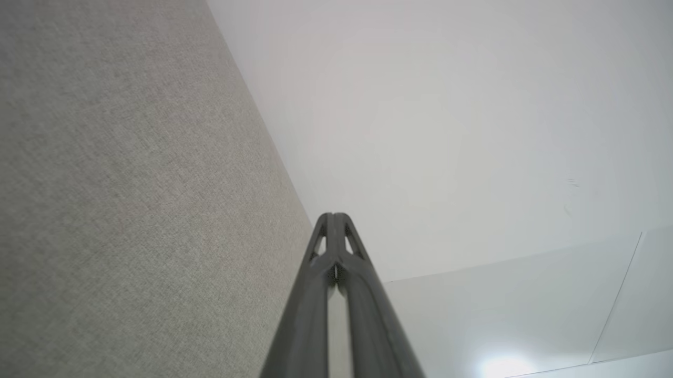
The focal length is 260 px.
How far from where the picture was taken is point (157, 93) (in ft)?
0.646

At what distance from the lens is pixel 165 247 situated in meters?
0.170

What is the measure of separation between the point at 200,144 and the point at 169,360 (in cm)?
16.1

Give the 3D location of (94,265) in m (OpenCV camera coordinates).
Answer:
(-0.129, 0.045, 0.131)

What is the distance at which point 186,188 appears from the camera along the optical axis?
0.198 m

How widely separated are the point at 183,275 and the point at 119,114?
0.117m

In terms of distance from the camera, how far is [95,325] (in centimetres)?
12.5

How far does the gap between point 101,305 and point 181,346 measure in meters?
0.057

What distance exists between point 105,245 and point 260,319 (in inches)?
5.45

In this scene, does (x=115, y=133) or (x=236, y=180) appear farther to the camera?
(x=236, y=180)

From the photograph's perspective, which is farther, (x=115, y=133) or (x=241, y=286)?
(x=241, y=286)

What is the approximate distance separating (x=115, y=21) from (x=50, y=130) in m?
0.106

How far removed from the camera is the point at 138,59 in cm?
18.9

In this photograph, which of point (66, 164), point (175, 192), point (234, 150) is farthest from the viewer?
point (234, 150)

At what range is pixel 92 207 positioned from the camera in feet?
0.452

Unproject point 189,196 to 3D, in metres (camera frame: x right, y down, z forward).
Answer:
(-0.114, 0.012, 0.198)

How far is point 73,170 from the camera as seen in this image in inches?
5.24

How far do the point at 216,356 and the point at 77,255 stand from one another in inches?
4.48

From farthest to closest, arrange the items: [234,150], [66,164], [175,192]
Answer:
[234,150] > [175,192] > [66,164]

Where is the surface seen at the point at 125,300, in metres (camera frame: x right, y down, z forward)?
(-0.120, 0.068, 0.140)

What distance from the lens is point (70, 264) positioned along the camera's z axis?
0.122 metres

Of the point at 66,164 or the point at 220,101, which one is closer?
the point at 66,164

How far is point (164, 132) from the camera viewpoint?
19.4cm
